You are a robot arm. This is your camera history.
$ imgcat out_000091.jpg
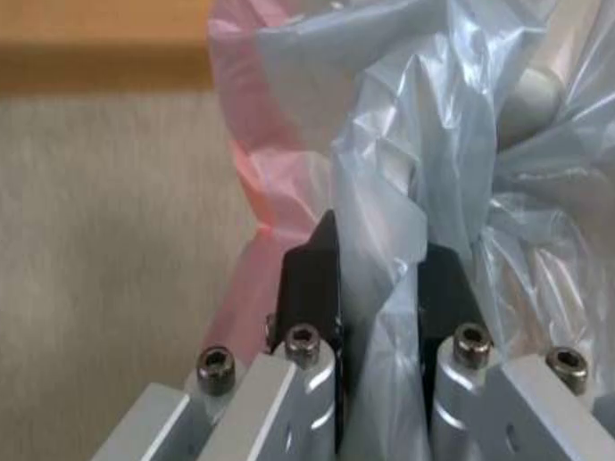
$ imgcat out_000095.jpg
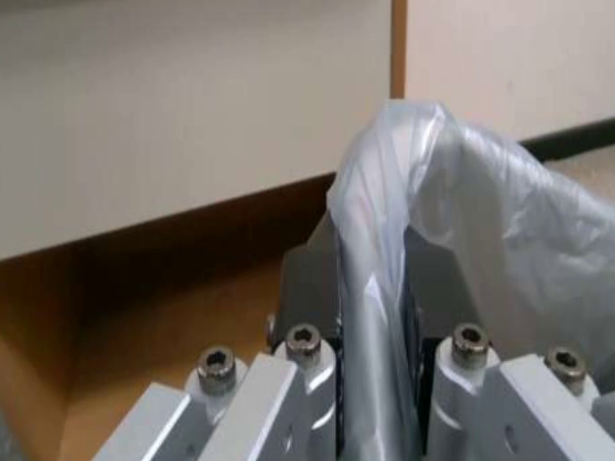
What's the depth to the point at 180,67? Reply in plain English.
The distance between the lens and the point at 180,67 is 31.4 centimeters.
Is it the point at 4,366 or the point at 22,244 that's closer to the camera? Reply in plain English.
Between the point at 4,366 and the point at 22,244, the one closer to the camera is the point at 22,244.
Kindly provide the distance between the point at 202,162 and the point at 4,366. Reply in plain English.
A straight line from the point at 202,162 to the point at 4,366 would be 23.5 centimeters long.
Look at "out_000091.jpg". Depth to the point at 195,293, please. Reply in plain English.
The picture puts the point at 195,293 at a depth of 39.4 centimeters.
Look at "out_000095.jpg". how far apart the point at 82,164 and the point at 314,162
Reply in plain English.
The distance of the point at 82,164 from the point at 314,162 is about 17.8 centimeters.
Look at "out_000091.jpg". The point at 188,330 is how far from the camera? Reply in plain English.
The scene depth at the point at 188,330 is 38.5 centimeters.
